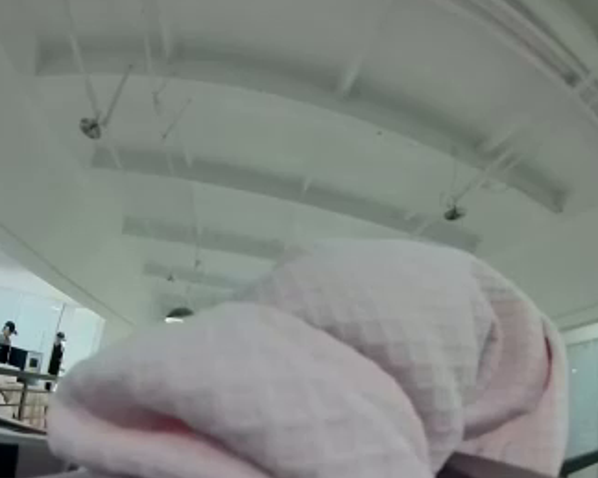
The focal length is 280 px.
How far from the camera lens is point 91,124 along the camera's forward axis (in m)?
1.83

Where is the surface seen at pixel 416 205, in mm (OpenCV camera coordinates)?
(1495, -467, 3477)

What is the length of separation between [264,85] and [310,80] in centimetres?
38.6

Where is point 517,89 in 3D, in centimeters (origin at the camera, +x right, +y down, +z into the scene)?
(173.9, -133.2, 188.6)

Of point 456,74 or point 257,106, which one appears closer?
point 456,74

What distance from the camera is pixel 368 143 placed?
278.8 cm

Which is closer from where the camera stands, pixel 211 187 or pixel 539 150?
pixel 539 150

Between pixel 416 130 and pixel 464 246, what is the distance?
2.36 metres

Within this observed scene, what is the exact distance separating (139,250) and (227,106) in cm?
340.3

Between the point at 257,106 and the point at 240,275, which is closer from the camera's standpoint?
the point at 257,106

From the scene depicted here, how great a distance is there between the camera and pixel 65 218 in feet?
10.43

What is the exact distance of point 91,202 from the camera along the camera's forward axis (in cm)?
359.3

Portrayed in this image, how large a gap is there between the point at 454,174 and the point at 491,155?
0.45 m

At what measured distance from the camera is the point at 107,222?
3.99 meters

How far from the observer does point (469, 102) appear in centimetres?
214.8

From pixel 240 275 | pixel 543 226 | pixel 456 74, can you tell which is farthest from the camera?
pixel 240 275

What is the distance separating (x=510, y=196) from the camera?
285.8cm

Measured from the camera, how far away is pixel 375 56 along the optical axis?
6.672 feet

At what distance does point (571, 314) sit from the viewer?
7.575ft

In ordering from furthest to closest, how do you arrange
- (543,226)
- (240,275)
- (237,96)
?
(240,275)
(543,226)
(237,96)

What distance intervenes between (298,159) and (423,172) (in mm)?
1382

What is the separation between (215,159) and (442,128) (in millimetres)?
2437

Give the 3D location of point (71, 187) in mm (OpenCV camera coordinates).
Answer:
(-2951, -808, 3185)
